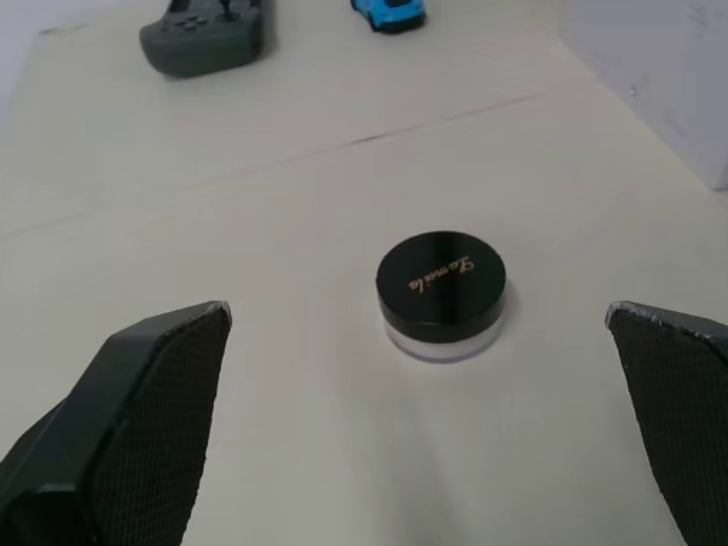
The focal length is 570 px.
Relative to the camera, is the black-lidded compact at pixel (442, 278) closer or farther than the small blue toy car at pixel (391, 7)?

Closer.

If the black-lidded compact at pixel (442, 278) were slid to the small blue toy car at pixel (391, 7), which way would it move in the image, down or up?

Up.

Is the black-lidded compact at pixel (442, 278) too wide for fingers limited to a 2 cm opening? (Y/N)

Y.

